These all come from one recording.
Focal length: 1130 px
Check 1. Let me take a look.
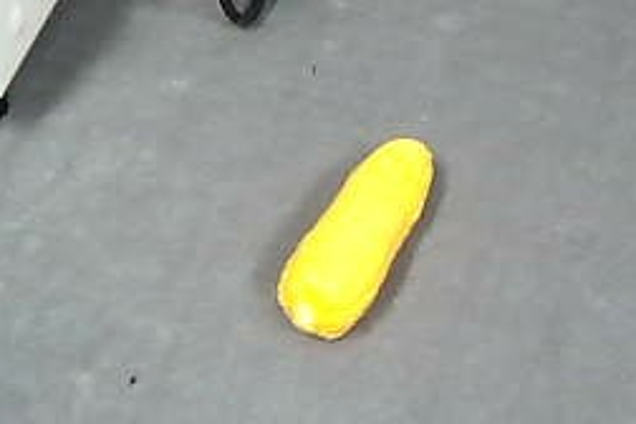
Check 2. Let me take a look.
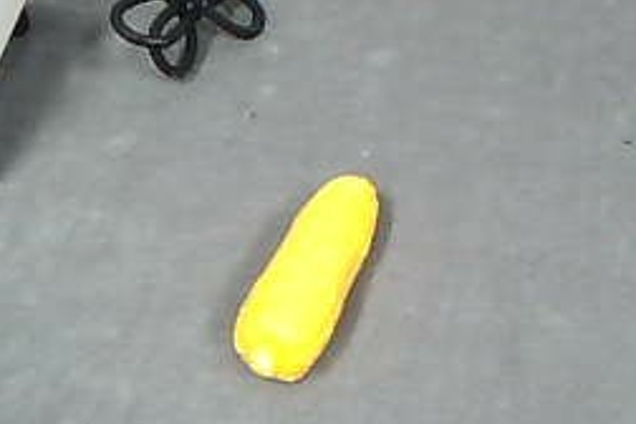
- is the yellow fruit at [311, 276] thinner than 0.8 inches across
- No.
